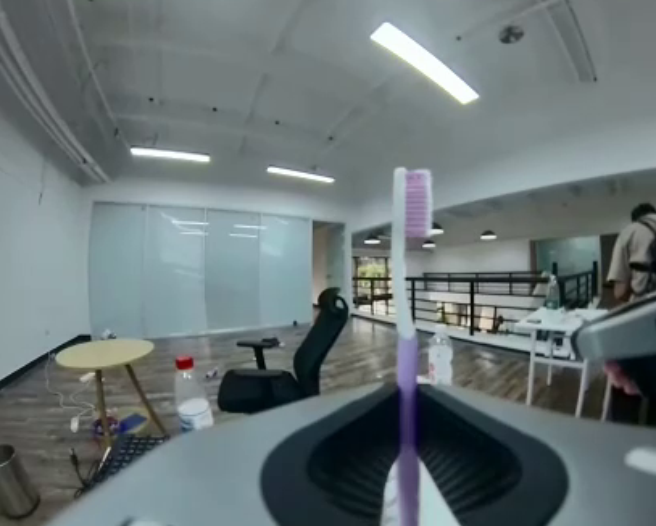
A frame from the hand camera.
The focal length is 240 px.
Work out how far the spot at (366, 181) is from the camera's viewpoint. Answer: The depth is 5.22 metres.
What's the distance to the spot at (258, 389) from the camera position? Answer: Its depth is about 1.27 metres.
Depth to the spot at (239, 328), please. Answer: That's 4.66 metres.
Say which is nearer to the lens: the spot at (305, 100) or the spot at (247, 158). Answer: Pretty sure it's the spot at (305, 100).
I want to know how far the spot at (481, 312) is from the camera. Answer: The depth is 3.32 metres.
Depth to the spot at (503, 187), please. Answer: About 2.52 metres from the camera.
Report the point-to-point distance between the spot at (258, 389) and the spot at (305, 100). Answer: 3.73 metres or so.
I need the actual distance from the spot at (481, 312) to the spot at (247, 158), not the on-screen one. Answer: Around 5.21 metres, point to point.
